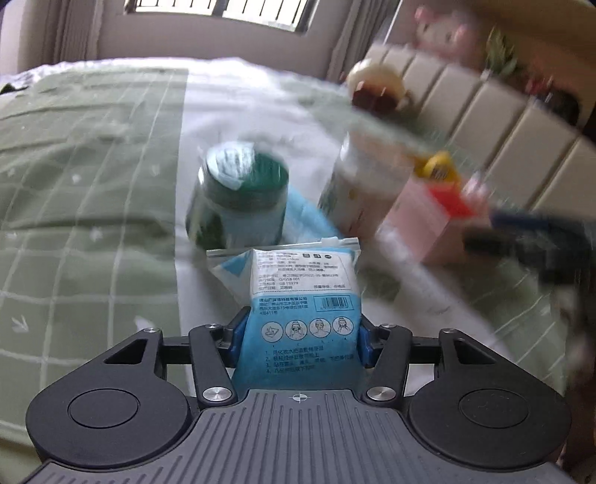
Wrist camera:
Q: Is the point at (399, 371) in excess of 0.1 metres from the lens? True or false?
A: False.
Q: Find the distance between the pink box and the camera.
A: 0.287 metres.
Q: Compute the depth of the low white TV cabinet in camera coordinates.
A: No low white TV cabinet visible.
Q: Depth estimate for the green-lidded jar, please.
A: 0.185 metres.
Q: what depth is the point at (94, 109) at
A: 0.368 metres.
